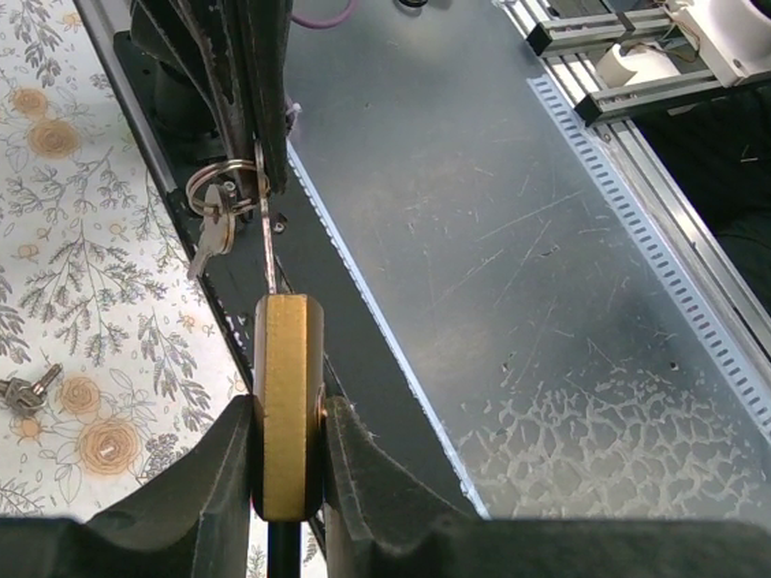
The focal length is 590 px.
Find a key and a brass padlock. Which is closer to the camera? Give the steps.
Key: at (218, 231), depth ≈ 16.7 cm
Brass padlock: at (290, 317), depth ≈ 11.9 cm
Depths: 11.9 < 16.7
Closer: brass padlock
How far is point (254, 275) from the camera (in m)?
0.486
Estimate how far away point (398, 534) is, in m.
0.069
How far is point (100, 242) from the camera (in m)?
0.460
